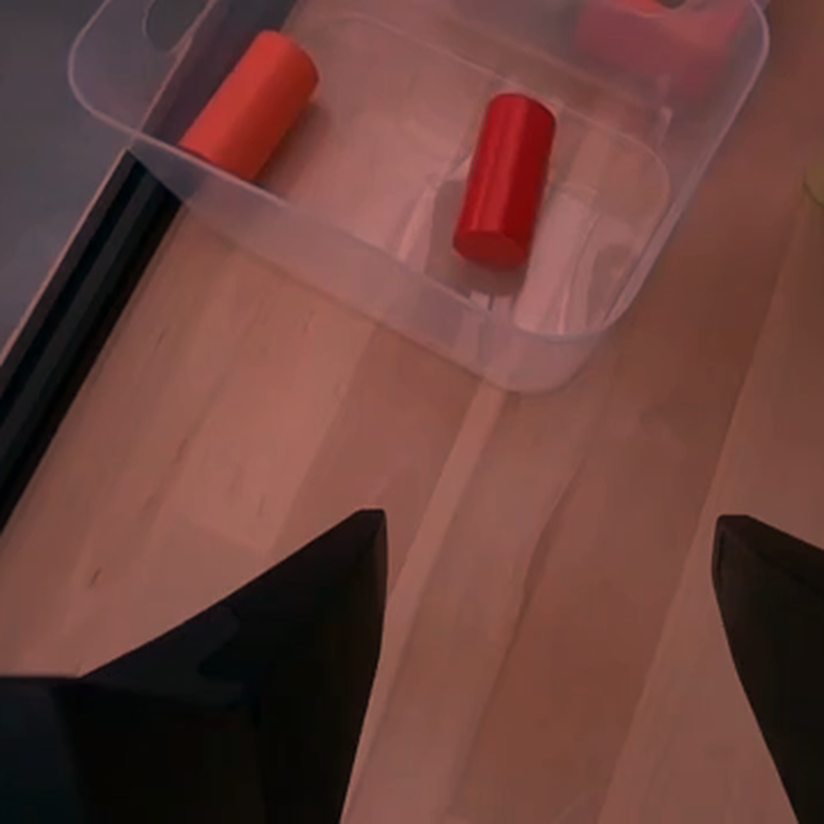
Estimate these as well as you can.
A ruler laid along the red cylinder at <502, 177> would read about 2.6 in.
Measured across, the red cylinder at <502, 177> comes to 1.1 in.
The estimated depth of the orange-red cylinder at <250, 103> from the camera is 11.3 in.
